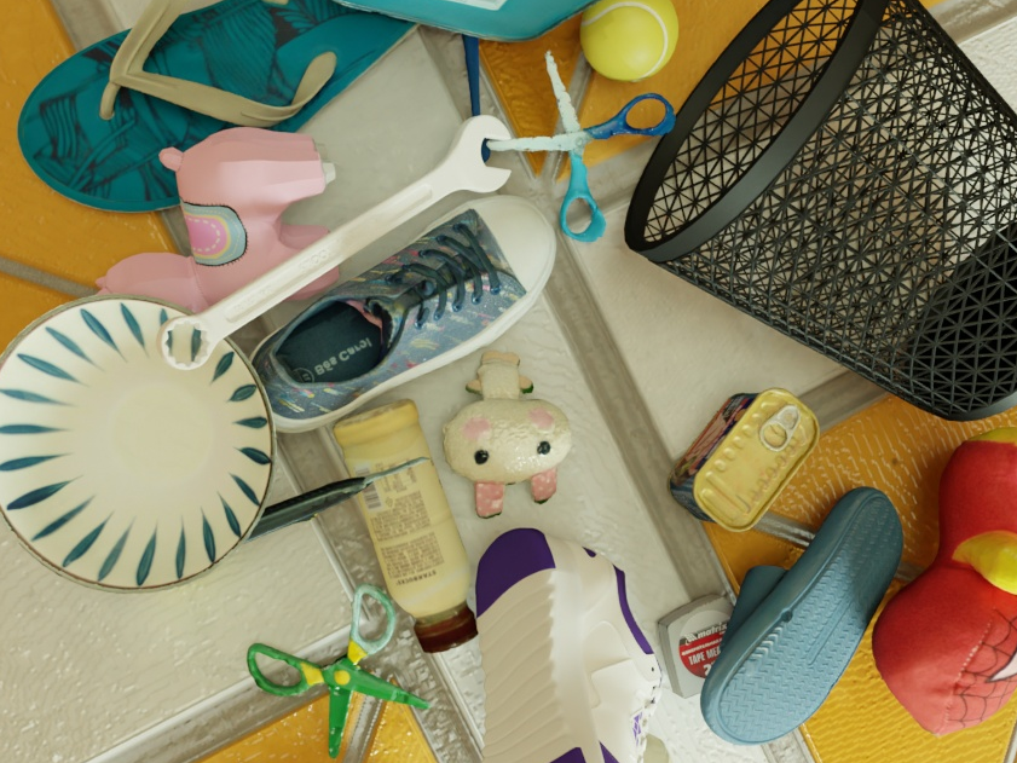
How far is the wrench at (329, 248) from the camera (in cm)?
66.8
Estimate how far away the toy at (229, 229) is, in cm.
68.4
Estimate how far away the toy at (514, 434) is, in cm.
73.9
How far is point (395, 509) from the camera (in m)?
0.69
